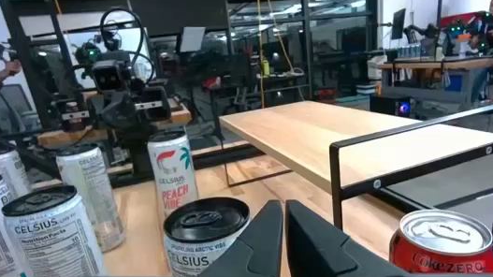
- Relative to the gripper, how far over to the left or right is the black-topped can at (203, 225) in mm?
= left 46
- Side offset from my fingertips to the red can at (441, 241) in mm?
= right 108
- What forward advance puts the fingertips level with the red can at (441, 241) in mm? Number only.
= 72
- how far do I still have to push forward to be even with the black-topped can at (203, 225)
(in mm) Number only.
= 71
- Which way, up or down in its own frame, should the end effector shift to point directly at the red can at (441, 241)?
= down
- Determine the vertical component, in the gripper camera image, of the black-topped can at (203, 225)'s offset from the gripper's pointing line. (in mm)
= down 49
